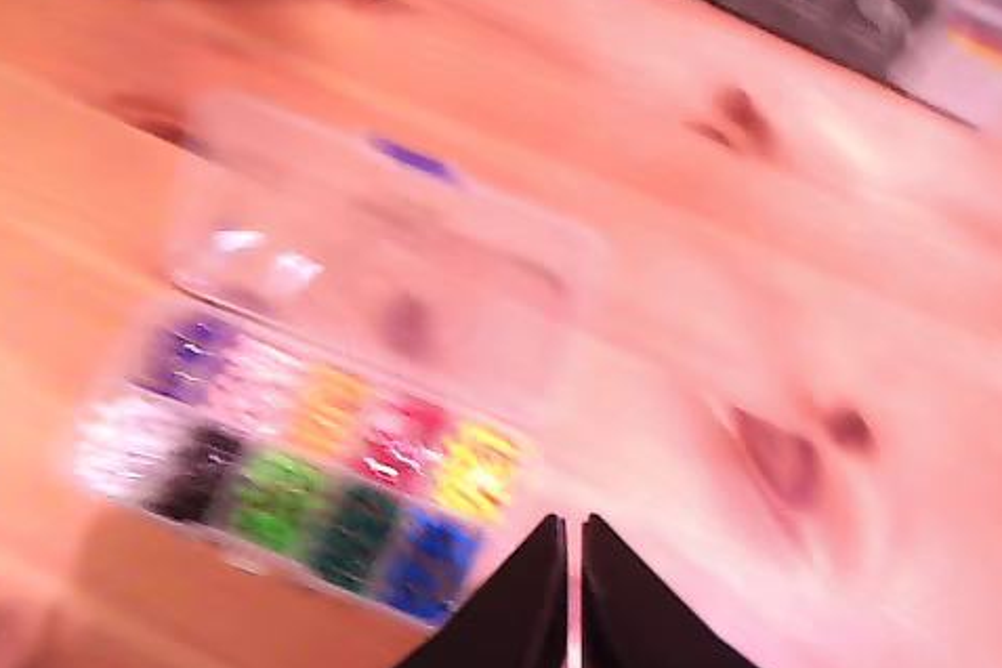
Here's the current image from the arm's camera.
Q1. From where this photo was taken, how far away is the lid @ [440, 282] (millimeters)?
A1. Approximately 321 millimeters.

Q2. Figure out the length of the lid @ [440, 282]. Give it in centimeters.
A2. Approximately 14.4 centimeters.

